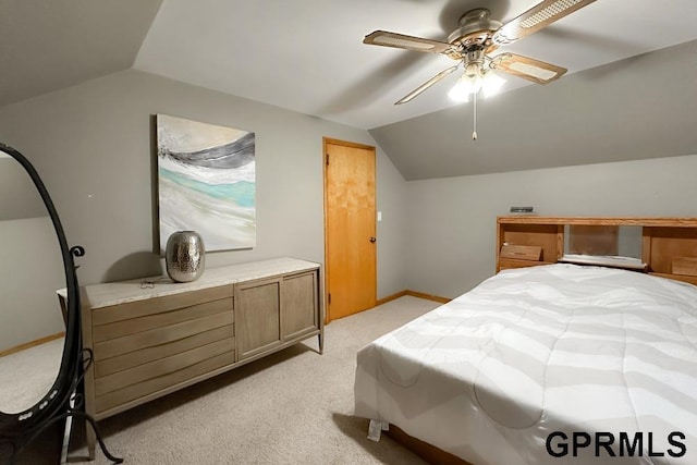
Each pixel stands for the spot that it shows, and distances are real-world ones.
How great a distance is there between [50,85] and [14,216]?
2.73 ft

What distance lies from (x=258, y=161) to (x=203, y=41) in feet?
3.52

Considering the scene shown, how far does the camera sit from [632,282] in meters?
2.12

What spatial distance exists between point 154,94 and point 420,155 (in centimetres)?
279

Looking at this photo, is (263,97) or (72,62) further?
(263,97)

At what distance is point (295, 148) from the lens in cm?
296

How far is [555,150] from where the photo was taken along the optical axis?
2883mm

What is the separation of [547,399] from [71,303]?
2.19 metres

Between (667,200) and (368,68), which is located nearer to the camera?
(368,68)

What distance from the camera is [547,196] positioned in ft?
10.2

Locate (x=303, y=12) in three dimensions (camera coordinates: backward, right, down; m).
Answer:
(-1.46, -0.22, -1.09)

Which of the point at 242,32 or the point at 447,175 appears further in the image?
the point at 447,175

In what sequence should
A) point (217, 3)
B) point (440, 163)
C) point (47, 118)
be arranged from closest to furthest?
point (217, 3) < point (47, 118) < point (440, 163)

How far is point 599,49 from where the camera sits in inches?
72.6

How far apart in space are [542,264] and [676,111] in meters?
1.51

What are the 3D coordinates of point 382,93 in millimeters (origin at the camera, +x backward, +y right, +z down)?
(-2494, 288, -1172)

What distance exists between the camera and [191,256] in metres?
1.91

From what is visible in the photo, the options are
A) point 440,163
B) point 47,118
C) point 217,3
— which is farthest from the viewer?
point 440,163

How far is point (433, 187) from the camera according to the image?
3996mm

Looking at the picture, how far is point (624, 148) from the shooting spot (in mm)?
2576

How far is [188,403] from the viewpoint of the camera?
1.94 metres

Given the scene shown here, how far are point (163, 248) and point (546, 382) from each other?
2369 millimetres

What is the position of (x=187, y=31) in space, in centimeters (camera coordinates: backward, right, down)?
(-161, -87, -109)
